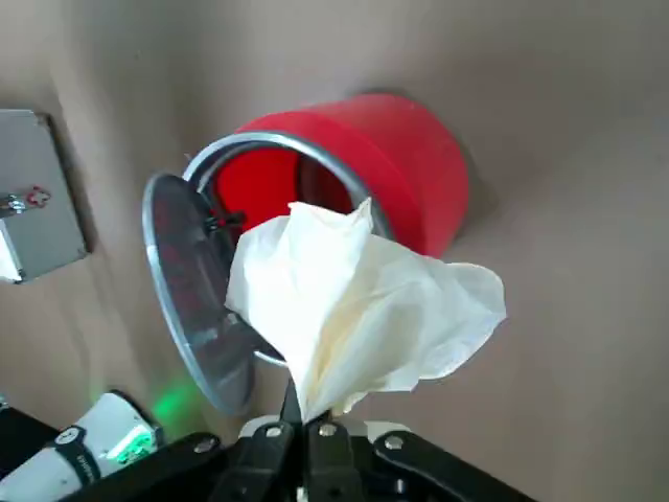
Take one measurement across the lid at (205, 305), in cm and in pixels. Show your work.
Physical size ≈ 13.7 cm
Edge pixels: (168, 175), (236, 412)
Apparent size = √((236 - 168)² + (412 - 175)²) = 247 px
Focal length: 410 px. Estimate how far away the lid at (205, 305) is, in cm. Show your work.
Depth = focal length × physical size / apparent size = 410 × 13.7 / 247 = 22.7 cm
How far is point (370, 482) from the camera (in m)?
0.099
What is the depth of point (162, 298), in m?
0.169
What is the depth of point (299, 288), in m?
0.139
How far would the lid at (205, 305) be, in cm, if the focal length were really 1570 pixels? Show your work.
Depth = focal length × physical size / apparent size = 1570 × 13.7 / 247 = 87.1 cm
